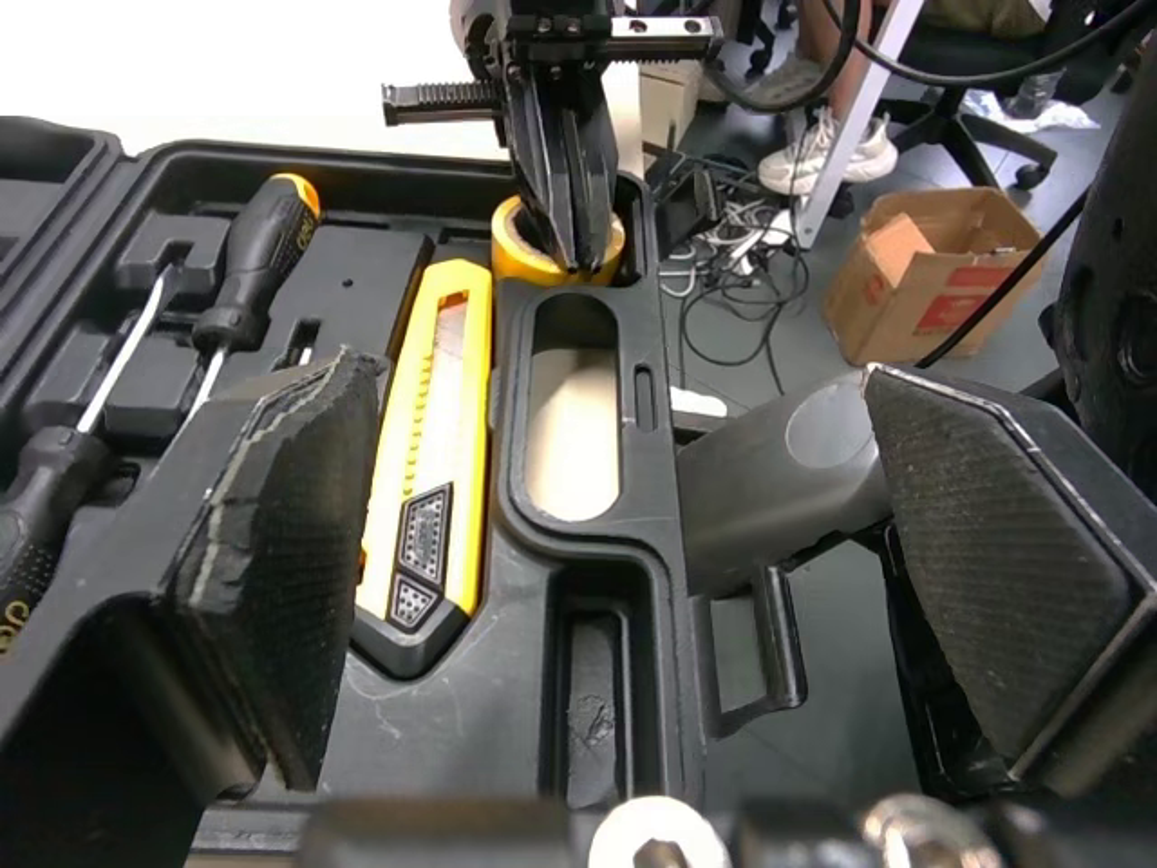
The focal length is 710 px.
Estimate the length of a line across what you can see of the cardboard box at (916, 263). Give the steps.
Actual span: about 37.9 cm
Edges: (838, 342), (991, 189)
Span in pixels = sqrt((991 - 838)^2 + (342 - 189)^2) = 216 px
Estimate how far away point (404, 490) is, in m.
0.189
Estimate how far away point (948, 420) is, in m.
0.081
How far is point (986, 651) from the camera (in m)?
0.074
